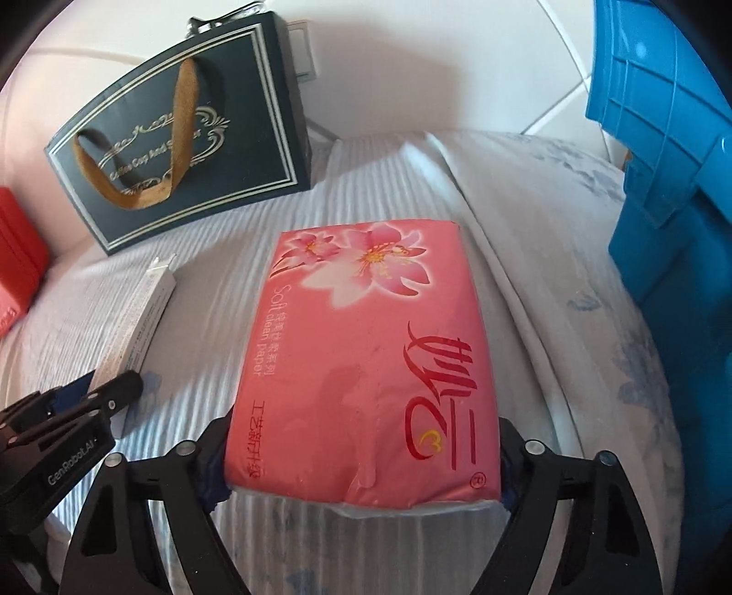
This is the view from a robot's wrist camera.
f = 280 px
How much is the distance from the surface at (448,476) to the surface at (487,454)? In cm, please. Digits only. -> 1.3
Can you measure the surface at (334,127) to the surface at (269,414)? In cm, please. Digits only. -> 36.6
Judging by depth only, is the surface at (454,101) nearer to the viewer than the surface at (269,414)? -> No.
